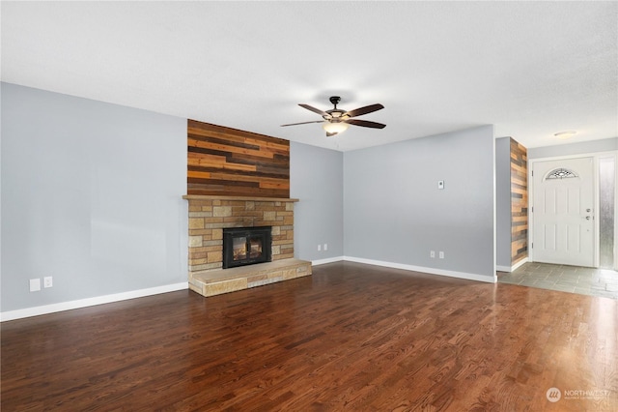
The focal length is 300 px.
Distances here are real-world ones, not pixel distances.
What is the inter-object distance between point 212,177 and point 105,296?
2152 mm

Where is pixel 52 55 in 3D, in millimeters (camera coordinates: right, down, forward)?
(-2264, -1326, 2656)

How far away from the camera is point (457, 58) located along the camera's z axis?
8.79 ft

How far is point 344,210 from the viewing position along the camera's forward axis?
6.98 m

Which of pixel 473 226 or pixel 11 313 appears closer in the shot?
pixel 11 313

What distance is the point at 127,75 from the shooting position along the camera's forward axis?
3.06 metres

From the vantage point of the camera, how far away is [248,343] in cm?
265

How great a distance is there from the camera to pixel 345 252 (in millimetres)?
6957

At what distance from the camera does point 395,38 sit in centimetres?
236

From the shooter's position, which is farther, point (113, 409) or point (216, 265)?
point (216, 265)

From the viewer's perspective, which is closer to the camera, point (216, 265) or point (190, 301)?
point (190, 301)

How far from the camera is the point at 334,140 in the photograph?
5.91m

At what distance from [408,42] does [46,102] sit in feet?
12.9

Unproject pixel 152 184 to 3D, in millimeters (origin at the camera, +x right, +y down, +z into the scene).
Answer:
(-2174, -301, 4168)

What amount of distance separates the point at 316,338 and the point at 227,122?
3.45m

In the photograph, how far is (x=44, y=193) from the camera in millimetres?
3391

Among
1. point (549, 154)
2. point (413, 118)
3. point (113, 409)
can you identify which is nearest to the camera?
point (113, 409)

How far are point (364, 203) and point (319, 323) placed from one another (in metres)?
3.87

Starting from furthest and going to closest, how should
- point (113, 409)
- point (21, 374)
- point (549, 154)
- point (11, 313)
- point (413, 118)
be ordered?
point (549, 154), point (413, 118), point (11, 313), point (21, 374), point (113, 409)

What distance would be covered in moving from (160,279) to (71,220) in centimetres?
131

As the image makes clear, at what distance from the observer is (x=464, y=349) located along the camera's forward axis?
8.23 feet

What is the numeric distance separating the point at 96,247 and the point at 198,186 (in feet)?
5.09

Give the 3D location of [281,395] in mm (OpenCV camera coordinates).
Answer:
(-175, 1199, 1910)
